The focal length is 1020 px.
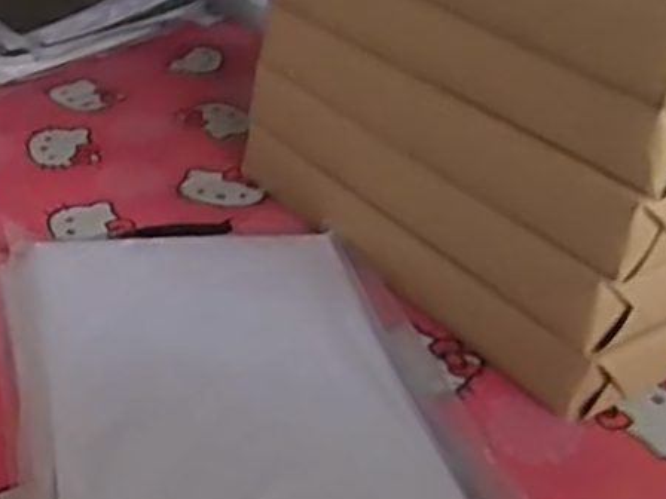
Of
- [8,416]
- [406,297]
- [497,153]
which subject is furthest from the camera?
[406,297]

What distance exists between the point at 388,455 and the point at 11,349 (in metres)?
0.279

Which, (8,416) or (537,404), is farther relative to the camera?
(537,404)

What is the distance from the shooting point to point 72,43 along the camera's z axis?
116.6 centimetres

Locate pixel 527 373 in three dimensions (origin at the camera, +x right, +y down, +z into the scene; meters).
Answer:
(0.141, 0.091, 0.836)

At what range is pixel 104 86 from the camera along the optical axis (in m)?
1.149

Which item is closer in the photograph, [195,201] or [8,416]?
[8,416]

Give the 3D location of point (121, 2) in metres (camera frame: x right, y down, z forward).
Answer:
(-0.267, -0.315, 1.266)

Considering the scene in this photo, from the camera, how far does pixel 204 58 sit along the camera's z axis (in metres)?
1.285

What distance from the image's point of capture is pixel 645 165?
27.49 inches

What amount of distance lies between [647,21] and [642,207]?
0.121 meters

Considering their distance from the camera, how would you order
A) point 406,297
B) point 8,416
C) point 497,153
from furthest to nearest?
point 406,297 → point 497,153 → point 8,416

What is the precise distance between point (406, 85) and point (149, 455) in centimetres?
35.6

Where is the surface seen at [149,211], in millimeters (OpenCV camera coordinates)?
(-171, -34, 948)

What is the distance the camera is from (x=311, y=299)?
833 mm

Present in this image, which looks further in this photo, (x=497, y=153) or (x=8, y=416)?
(x=497, y=153)

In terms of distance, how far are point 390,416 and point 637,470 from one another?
167 millimetres

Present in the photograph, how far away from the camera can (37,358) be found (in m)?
0.738

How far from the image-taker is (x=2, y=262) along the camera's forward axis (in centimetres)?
81.4

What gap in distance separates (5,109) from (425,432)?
591 mm

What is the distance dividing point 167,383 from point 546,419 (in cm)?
27.6

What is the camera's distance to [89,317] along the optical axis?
77.7 centimetres

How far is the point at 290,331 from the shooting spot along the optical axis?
0.793m
